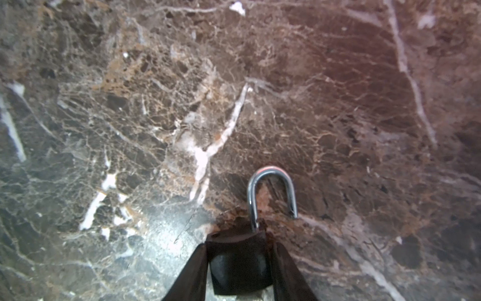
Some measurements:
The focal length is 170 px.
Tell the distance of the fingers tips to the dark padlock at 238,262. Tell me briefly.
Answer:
About 0.7 centimeters.
